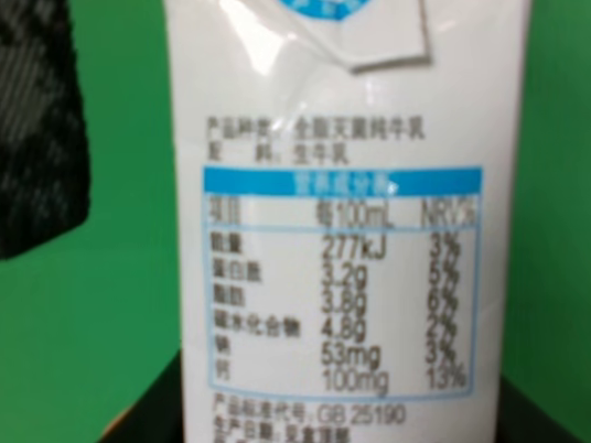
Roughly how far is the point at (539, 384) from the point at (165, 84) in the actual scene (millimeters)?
303 millimeters.

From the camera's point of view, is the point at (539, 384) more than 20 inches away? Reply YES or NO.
NO.

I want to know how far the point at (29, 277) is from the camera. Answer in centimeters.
40.7 centimeters.

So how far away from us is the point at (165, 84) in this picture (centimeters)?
46.5 centimeters.

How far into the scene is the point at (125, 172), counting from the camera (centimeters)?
43.7 centimeters.

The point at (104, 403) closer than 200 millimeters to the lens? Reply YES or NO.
NO.

